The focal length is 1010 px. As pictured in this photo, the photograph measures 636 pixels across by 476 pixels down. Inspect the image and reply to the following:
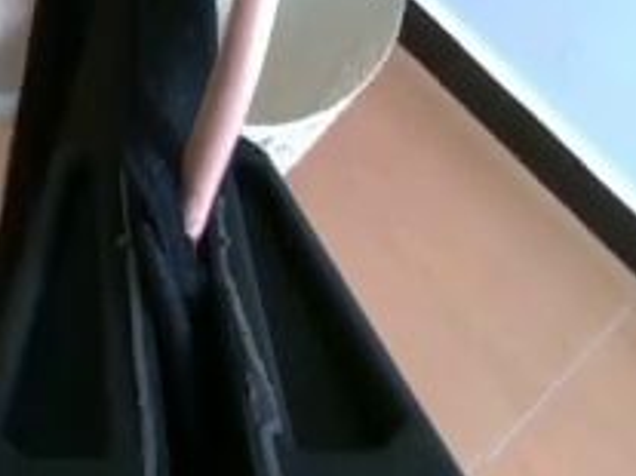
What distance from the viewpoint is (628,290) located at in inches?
68.09

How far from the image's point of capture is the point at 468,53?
5.893 ft

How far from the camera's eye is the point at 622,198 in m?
1.72

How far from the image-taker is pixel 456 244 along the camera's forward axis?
5.441 ft

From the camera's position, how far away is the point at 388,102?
1.76 metres

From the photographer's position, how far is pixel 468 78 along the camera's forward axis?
1.81 metres

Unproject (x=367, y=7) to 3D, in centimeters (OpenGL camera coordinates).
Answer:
(6.2, 32.4, -144.0)

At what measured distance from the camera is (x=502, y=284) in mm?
1652

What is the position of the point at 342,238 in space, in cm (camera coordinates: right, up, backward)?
(2.9, 0.2, -158.8)

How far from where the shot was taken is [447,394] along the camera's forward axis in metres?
1.52

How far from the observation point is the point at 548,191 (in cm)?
177.8

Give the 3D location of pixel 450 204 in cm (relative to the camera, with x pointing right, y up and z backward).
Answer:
(19.9, 5.7, -169.3)
